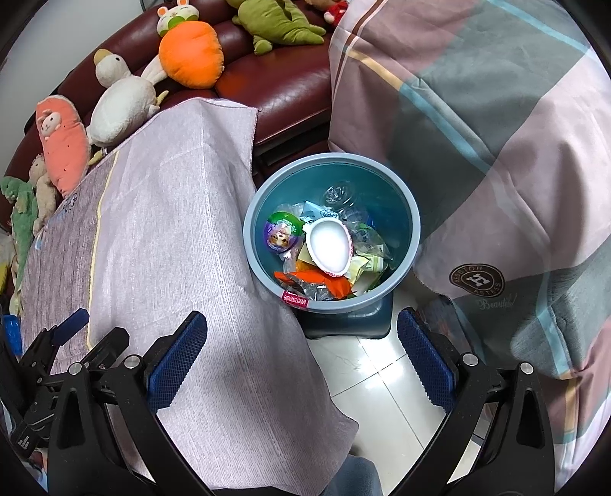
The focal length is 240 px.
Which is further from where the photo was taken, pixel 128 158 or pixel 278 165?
pixel 278 165

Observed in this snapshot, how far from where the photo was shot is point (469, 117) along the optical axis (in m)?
0.165

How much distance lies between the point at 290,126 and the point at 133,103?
50.9cm

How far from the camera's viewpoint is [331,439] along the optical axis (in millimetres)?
200

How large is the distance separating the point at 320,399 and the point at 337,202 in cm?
28.3

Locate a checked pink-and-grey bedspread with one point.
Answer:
(496,126)

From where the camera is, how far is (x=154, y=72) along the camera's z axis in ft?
1.926

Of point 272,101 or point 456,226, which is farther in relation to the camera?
point 272,101

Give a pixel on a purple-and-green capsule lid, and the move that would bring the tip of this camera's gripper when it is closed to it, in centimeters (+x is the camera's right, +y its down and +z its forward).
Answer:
(282,231), offset (-2.7, -5.7, 19.1)

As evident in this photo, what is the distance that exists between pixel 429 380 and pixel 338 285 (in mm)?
216

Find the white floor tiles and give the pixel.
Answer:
(366, 377)

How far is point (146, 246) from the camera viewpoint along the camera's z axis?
10.32 inches

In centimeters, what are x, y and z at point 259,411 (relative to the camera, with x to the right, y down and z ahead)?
(-3.7, 14.3, 16.4)

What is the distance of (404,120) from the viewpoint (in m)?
0.258

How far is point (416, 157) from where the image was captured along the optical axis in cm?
27.4

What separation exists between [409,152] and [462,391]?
31.1 centimetres

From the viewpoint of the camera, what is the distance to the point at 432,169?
0.829 ft

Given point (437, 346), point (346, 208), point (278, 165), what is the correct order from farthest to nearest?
point (278, 165) → point (346, 208) → point (437, 346)

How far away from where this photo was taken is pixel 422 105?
8.35 inches

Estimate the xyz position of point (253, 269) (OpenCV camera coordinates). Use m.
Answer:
(-0.059, 0.029, 0.284)
